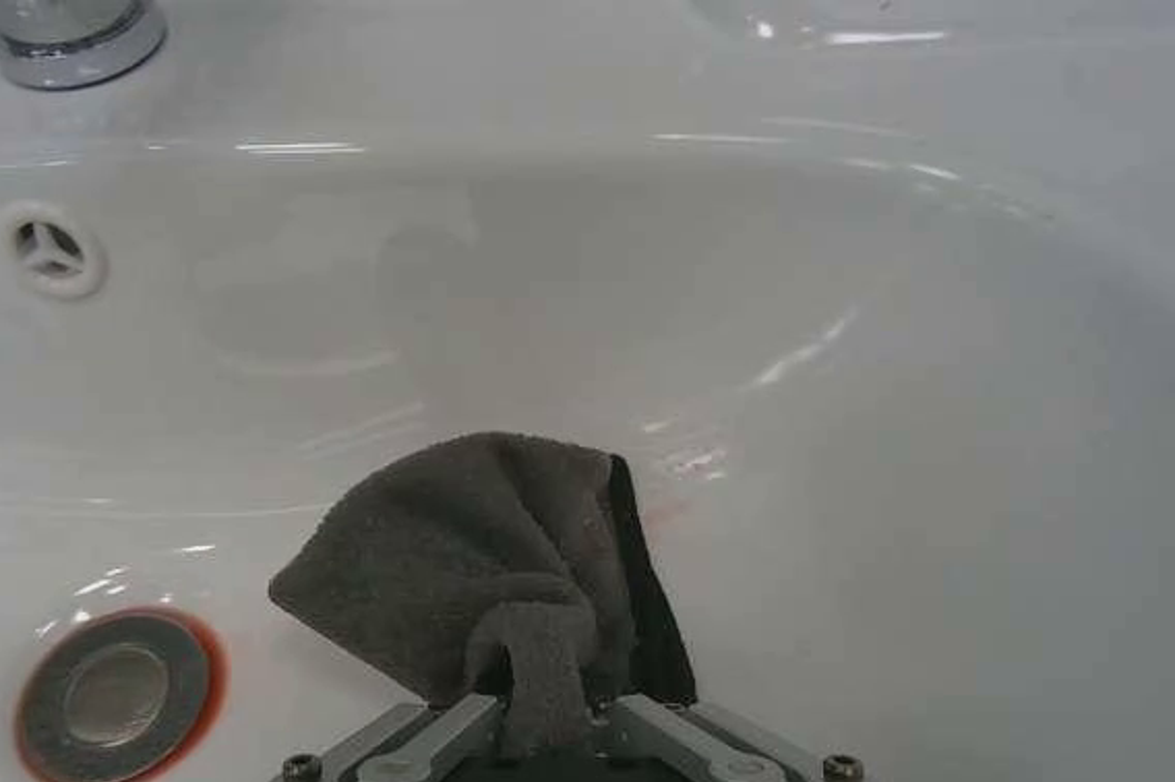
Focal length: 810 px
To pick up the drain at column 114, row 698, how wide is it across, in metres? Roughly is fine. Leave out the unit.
0.06
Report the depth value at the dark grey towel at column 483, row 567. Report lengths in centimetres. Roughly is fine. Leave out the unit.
21
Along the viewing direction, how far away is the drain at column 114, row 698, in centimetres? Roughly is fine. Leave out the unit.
24
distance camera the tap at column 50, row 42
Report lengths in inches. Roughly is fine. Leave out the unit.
8
